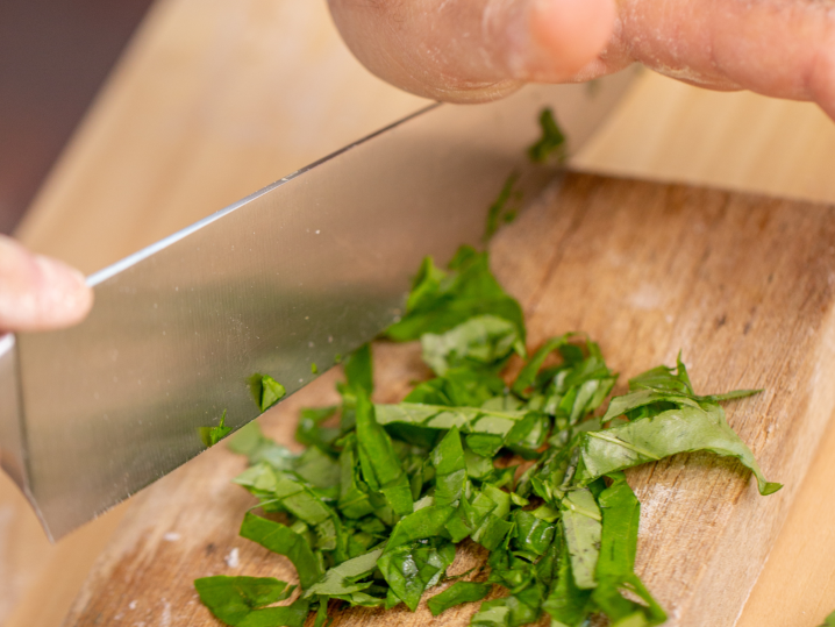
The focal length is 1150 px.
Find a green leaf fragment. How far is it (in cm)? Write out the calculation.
Pixel: (665, 443)
Edge pixels: (579, 446), (742, 441)
Size in pixels = √((742 − 579)² + (446 − 441)²) = 163 px
Actual size ≈ 3.8 cm
Depth = focal length × actual size ÷ size in pixels = 1150 × 3.8 ÷ 163 = 26.8 cm
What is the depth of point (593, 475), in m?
0.268
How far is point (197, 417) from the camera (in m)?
0.281
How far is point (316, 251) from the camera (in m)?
0.298
